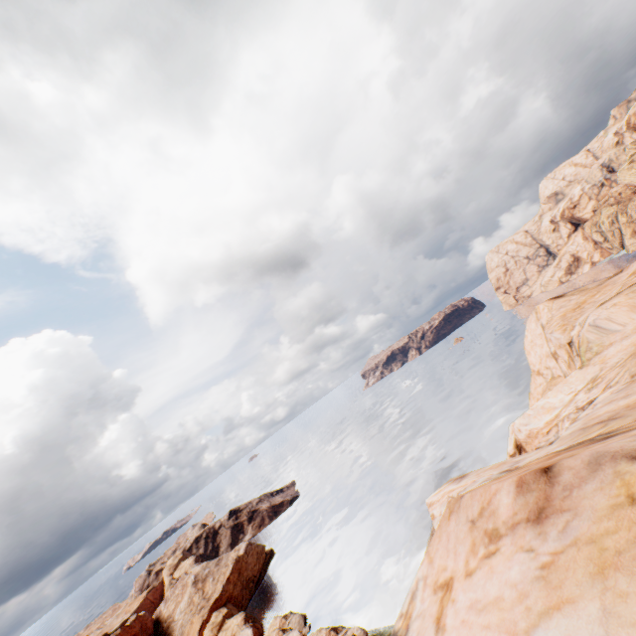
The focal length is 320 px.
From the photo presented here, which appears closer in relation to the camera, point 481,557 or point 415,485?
point 481,557

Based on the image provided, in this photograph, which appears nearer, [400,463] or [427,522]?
[427,522]

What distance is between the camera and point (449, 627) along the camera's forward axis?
3672 mm

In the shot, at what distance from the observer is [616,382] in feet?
39.4

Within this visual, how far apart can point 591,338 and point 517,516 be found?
678 inches

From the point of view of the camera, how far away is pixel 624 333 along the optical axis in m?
15.3

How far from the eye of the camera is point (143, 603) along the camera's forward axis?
7644 centimetres

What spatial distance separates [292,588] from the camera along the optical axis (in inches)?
2167

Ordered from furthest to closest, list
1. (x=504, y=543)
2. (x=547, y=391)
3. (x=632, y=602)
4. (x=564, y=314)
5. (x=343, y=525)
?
(x=343, y=525)
(x=547, y=391)
(x=564, y=314)
(x=504, y=543)
(x=632, y=602)

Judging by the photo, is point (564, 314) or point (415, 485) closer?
point (564, 314)

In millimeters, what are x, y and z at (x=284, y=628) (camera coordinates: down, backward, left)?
(40802, -41781, 4374)

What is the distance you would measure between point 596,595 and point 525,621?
0.76 m

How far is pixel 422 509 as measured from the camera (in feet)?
166

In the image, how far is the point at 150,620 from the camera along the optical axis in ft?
219

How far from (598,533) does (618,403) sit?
9.14 metres

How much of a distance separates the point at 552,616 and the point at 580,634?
13.3 inches

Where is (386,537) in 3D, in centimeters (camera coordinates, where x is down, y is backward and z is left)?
(3486, -5059, -1083)

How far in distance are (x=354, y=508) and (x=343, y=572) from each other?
726 inches

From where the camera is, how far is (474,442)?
5900 centimetres

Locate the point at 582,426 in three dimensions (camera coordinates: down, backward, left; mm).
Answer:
(3195, -9336, -7775)

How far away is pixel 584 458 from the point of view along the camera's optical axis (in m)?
3.56

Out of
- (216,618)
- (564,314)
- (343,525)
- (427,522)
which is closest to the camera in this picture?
(564,314)

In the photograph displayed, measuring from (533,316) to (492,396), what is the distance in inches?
1894
